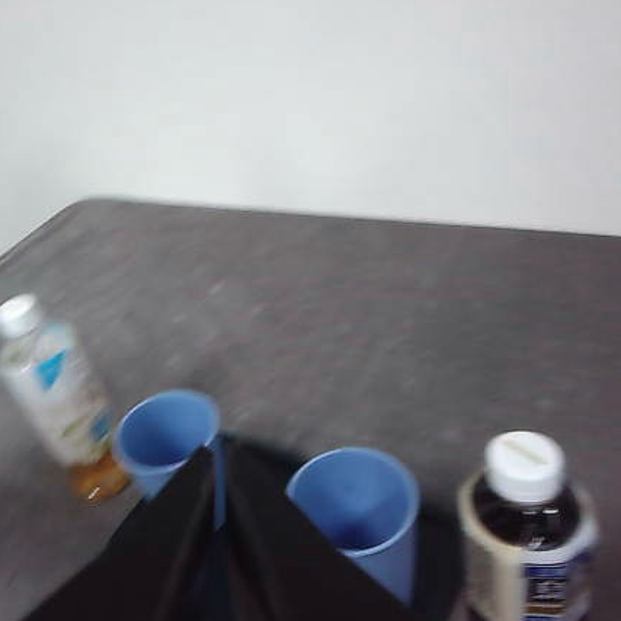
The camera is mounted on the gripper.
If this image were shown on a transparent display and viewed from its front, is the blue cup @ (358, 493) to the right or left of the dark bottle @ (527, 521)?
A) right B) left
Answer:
B) left
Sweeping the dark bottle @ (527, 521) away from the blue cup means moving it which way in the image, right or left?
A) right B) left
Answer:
A) right
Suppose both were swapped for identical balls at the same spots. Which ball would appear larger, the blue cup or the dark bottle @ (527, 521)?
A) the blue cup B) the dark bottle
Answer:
B) the dark bottle
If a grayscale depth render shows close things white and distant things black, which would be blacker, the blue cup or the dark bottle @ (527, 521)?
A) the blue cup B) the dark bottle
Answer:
A) the blue cup
